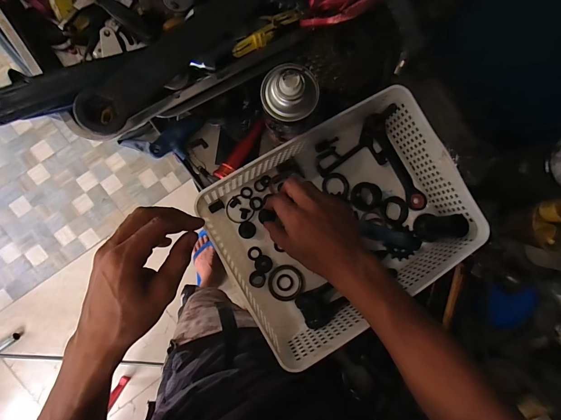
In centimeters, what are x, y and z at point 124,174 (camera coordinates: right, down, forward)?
(-66.0, -15.2, 128.2)

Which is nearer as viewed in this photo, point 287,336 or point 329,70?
point 329,70

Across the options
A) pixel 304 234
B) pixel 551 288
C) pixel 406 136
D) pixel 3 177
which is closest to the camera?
pixel 304 234

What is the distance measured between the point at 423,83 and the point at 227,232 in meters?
0.423

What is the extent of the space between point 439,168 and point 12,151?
1564mm

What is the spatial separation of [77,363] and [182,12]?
0.394 metres

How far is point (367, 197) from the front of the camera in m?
0.472

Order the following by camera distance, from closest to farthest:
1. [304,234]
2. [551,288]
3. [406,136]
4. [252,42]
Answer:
[304,234]
[252,42]
[406,136]
[551,288]

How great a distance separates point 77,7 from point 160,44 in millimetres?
113

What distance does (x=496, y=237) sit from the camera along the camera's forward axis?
514 mm

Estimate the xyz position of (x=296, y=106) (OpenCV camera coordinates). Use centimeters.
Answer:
(1.7, -11.0, 32.2)

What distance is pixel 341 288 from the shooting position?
34.4cm

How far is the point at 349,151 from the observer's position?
475 millimetres

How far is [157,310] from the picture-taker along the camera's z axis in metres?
0.280

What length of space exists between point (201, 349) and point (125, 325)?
0.235 meters

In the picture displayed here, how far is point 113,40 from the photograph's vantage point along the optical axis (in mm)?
378

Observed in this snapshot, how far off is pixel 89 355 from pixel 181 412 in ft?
0.454

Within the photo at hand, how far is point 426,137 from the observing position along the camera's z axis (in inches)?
16.51

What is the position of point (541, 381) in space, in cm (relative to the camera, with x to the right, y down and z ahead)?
(42.6, 28.0, 49.5)

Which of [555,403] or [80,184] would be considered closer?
[555,403]

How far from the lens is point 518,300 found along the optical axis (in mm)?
485

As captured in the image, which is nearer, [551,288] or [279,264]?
[279,264]

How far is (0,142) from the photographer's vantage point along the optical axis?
4.055 feet
